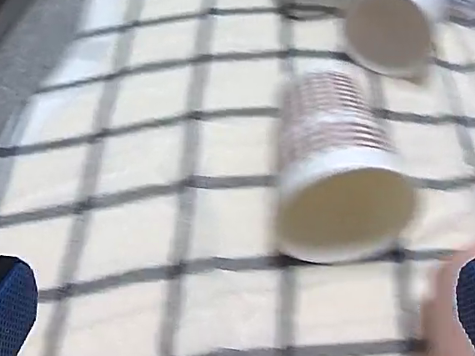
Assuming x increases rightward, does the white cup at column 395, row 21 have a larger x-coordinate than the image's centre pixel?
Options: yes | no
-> yes
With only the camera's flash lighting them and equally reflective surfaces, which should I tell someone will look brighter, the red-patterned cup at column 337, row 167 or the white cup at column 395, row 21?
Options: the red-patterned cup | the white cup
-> the red-patterned cup
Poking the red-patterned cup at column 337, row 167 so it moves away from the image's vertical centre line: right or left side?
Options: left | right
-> left
